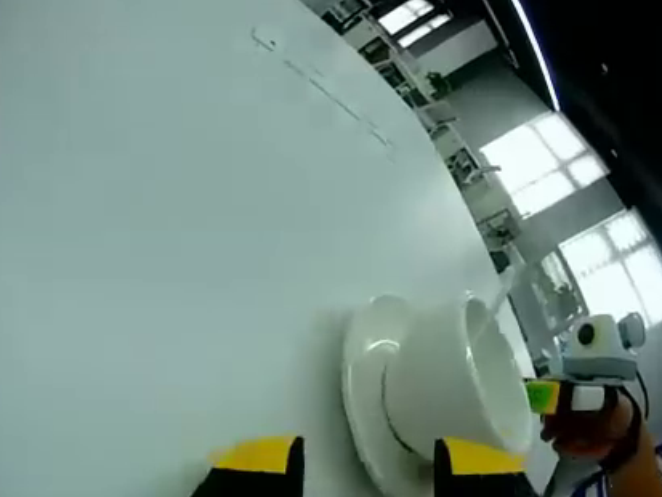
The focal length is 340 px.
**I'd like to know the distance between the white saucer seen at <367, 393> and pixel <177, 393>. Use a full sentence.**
The vector from the white saucer seen at <367, 393> to pixel <177, 393> has a length of 106 mm.

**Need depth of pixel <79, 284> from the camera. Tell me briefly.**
The camera is separated from pixel <79, 284> by 98 mm.

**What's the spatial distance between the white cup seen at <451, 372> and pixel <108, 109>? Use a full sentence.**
The 3D distance between the white cup seen at <451, 372> and pixel <108, 109> comes to 223 mm.

